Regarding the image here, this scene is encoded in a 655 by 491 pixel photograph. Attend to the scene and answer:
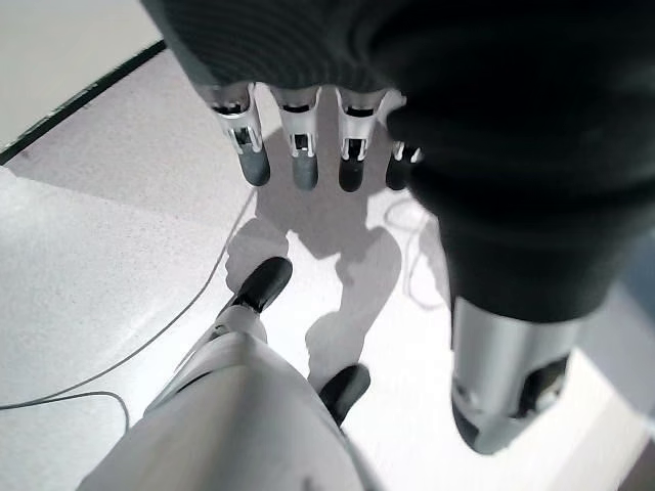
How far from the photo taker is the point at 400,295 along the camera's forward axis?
74.0 cm

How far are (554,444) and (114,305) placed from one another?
1.10 metres

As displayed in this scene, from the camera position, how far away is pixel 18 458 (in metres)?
0.57

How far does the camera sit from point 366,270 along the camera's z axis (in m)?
0.72

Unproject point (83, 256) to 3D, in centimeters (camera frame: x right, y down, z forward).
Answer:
(-44.6, -2.4, 59.2)

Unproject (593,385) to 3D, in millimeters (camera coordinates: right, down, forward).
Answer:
(739, 317, 862)

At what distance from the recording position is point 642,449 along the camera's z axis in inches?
35.52

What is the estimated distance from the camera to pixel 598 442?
2.821 ft

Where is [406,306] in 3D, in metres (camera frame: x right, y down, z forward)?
(0.201, 0.087, 0.743)

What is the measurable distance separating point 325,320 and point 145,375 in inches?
14.54

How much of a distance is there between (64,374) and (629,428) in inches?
55.20

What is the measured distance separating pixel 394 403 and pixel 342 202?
1.572 feet

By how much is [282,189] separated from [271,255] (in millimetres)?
146

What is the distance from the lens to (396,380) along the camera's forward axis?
727mm

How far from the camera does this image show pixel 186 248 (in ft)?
2.09

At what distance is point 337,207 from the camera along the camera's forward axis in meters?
0.71

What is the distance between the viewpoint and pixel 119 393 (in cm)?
59.4

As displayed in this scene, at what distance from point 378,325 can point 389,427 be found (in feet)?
0.76
